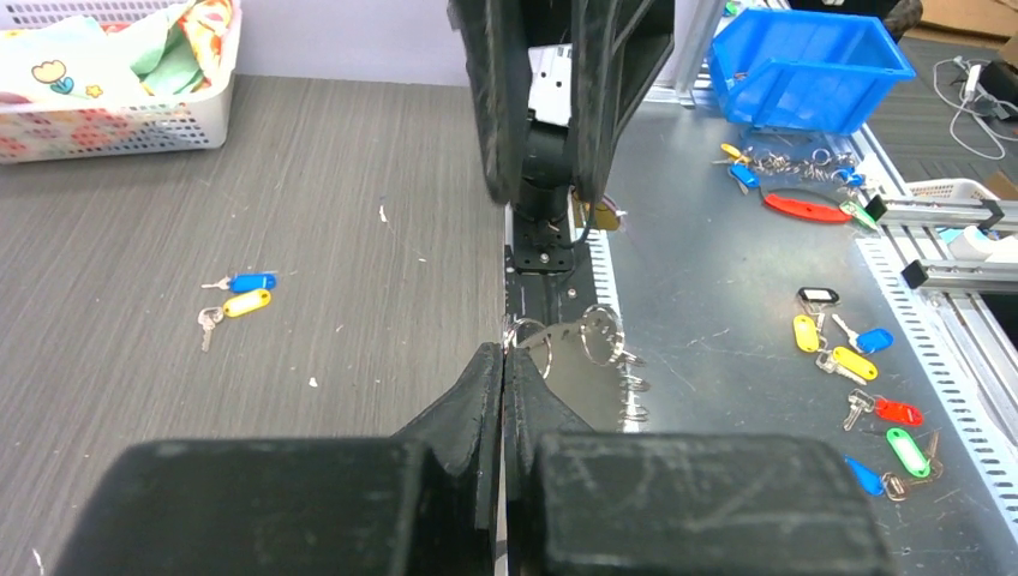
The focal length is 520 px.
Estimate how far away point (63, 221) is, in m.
0.60
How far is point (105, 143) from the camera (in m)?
0.64
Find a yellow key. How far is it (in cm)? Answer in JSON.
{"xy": [860, 366], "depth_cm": 56.1}
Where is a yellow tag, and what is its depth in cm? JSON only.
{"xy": [807, 339], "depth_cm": 57.6}
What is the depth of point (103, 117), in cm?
59.6
